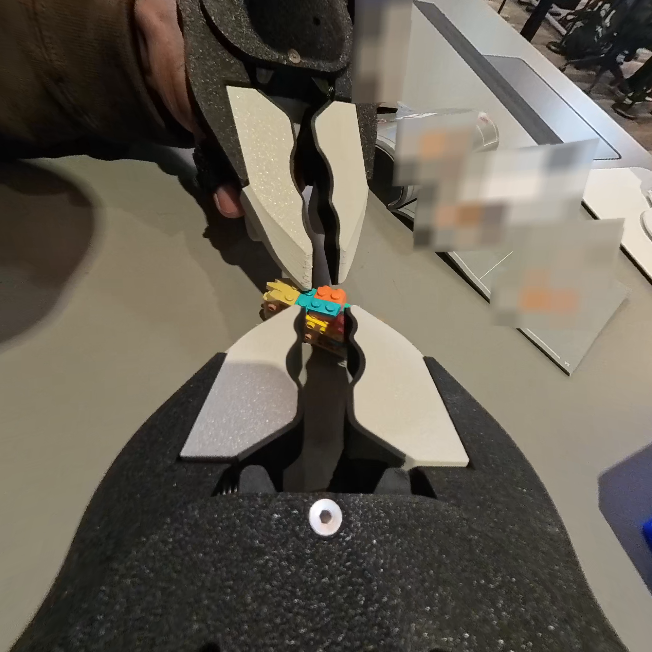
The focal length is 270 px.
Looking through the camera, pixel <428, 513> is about five centimetres away.
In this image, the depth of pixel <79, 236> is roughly nineteen centimetres.
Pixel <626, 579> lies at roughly fifteen centimetres from the camera.
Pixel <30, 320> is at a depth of sixteen centimetres.
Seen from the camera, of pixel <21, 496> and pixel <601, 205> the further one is pixel <601, 205>.
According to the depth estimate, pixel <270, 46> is twelve centimetres from the camera.
